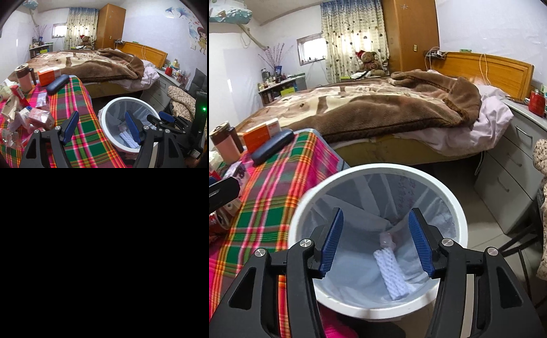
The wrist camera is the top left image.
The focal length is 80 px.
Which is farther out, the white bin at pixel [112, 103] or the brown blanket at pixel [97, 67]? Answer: The brown blanket is more distant.
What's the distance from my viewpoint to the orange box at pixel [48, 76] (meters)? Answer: 0.321 meters.
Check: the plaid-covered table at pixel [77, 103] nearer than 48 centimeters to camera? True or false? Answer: True.
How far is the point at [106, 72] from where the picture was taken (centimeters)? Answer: About 67.3 centimeters.
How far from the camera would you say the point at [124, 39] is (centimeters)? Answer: Approximately 170.5 centimeters.
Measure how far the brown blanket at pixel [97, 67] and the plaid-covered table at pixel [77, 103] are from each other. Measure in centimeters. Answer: About 45.9 centimeters, straight-line.
